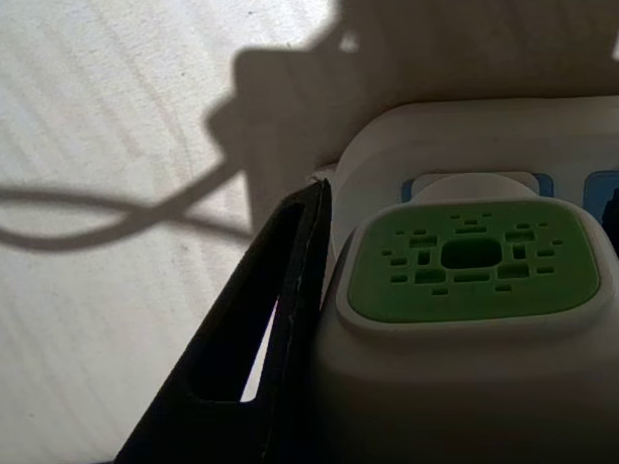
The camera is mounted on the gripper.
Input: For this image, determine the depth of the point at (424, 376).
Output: 74 mm.
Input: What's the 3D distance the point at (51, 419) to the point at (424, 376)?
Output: 214 mm.
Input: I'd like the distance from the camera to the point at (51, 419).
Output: 254 mm.
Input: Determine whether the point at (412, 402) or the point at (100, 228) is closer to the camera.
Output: The point at (412, 402).
